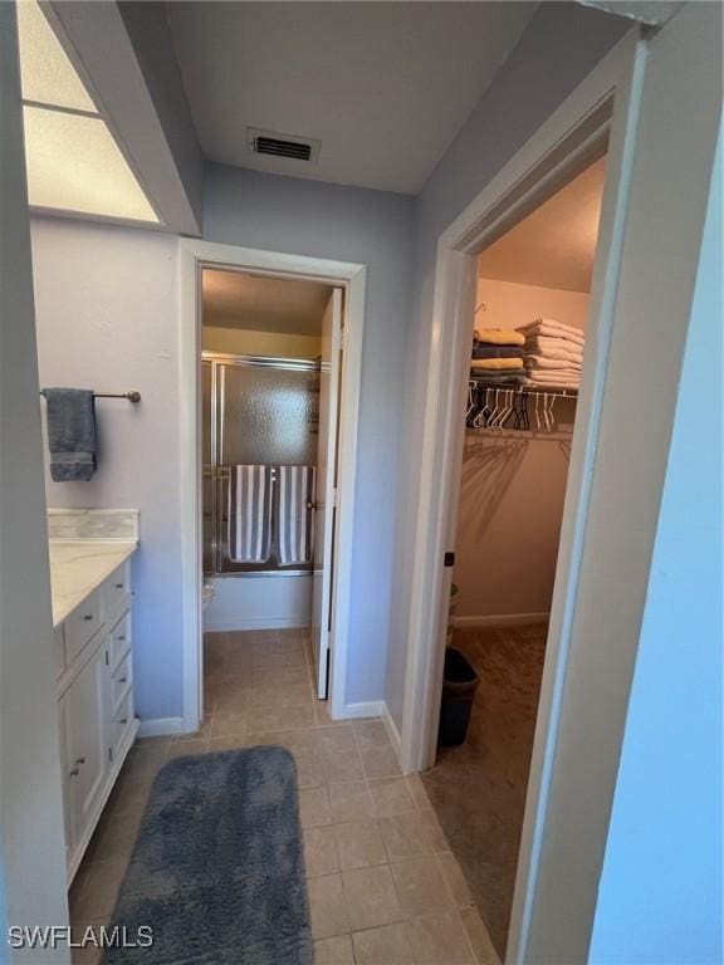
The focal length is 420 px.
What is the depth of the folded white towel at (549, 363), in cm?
238.3
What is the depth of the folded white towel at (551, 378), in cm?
239.1
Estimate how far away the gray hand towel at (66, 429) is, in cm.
159.2
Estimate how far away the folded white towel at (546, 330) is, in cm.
238.1
